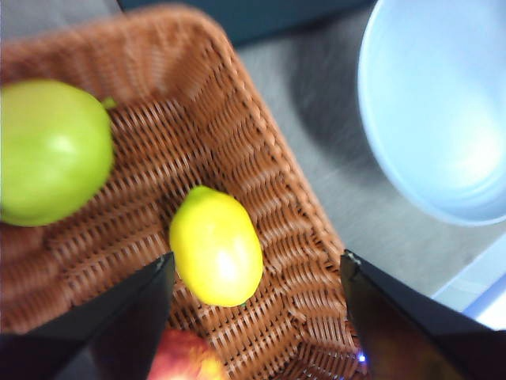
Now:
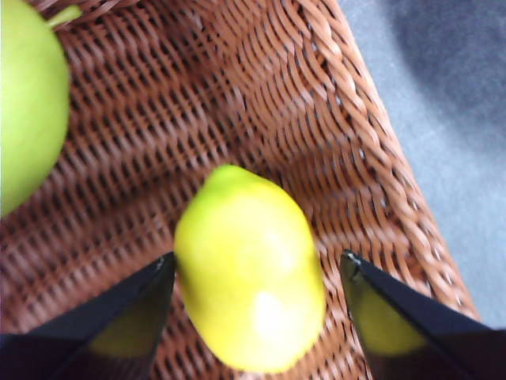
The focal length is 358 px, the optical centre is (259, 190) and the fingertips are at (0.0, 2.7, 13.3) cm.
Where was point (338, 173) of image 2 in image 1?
[270, 191]
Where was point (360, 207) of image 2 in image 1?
[284, 209]
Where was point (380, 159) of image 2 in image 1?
[291, 179]
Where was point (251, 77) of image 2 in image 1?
[216, 140]
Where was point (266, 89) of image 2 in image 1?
[225, 145]
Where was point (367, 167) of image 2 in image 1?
[285, 184]
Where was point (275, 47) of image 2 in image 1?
[230, 123]
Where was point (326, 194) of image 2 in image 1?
[264, 204]
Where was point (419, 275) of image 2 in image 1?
[319, 244]
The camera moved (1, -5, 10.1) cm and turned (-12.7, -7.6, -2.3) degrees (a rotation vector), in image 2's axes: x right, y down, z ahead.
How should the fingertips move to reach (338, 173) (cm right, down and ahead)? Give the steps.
In image 1: (270, 191)
Lens distortion: small
Without the rotation = (270, 191) rotated by (12.7, 7.6, 2.3) degrees = (321, 111)
Disparity in y = 111 - 173 = -62 px
Pixels from centre = 111 - 190 = -79 px
Depth = (focal length × move down - pixels from centre × move ahead) / disparity = (358 × (-5) - (-79) × 10.1) / (-62) = (-1790 - (-797.9)) / (-62) = -992.1 / (-62) = 16.0 cm
Right of the camera = (x - centre x) × depth / focal length = (338 - 259) × 16.0 / 358 = 3.5 cm
Down from the camera = (y - centre y) × depth / focal length = (173 - 190) × 16.0 / 358 = -0.8 cm
From the fingertips = (right, down, depth) - fingertips = (3.5, -0.8, 16.0) - (0.0, 2.7, 13.3) = (3.5, -3.5, 2.7) cm
If I closed now, would that point be between the fingertips? no
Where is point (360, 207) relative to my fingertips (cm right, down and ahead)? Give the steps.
In image 1: (284, 209)
Lens distortion: small
Without the rotation = (284, 209) rotated by (12.7, 7.6, 2.3) degrees = (334, 131)
Disparity in y = 131 - 207 = -76 px
Pixels from centre = 131 - 190 = -59 px
Depth = (focal length × move down - pixels from centre × move ahead) / disparity = (358 × (-5) - (-59) × 10.1) / (-76) = (-1790 - (-595.9)) / (-76) = -1194.1 / (-76) = 15.7 cm
Right of the camera = (x - centre x) × depth / focal length = (360 - 259) × 15.7 / 358 = 4.4 cm
Down from the camera = (y - centre y) × depth / focal length = (207 - 190) × 15.7 / 358 = 0.7 cm
From the fingertips = (right, down, depth) - fingertips = (4.4, 0.7, 15.7) - (0.0, 2.7, 13.3) = (4.4, -2.0, 2.4) cm
If I closed now, would that point be between the fingertips? no
